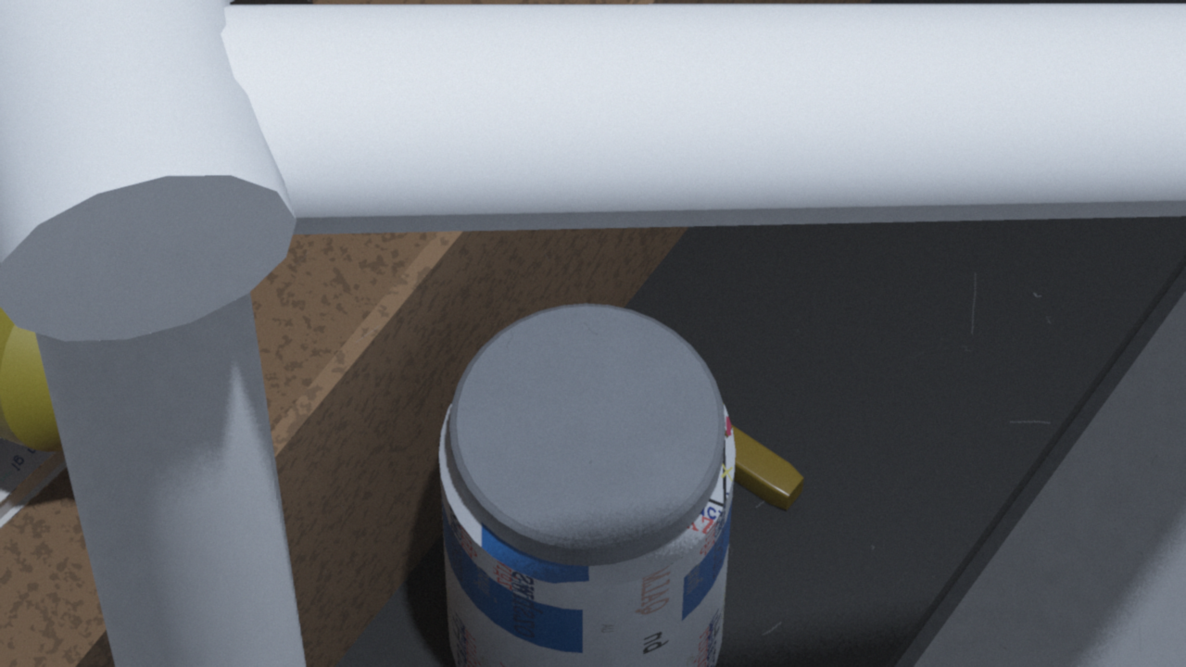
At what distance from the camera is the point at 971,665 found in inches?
87.80

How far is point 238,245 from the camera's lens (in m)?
0.887

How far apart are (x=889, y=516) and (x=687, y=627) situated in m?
0.118

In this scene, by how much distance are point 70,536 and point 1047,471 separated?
31.3cm

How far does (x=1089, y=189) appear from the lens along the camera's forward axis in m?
0.960

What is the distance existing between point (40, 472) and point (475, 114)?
1.857 ft

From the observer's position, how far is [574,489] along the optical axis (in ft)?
4.226

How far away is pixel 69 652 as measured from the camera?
4.649 ft

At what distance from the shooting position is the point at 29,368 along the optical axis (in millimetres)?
1358

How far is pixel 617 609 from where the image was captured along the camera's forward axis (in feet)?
4.301

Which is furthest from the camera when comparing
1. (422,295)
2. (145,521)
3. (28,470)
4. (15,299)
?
(28,470)

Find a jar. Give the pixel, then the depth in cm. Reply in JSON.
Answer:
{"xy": [586, 497], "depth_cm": 128.7}

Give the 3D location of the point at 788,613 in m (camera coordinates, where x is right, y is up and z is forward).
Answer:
(0.061, -0.088, 1.428)

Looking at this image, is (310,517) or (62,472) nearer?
(310,517)

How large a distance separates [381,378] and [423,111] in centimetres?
41.4

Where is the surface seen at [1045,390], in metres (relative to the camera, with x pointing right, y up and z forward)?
(0.145, -0.018, 1.465)

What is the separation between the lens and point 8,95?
87.0 cm

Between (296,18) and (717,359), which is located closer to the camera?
(296,18)
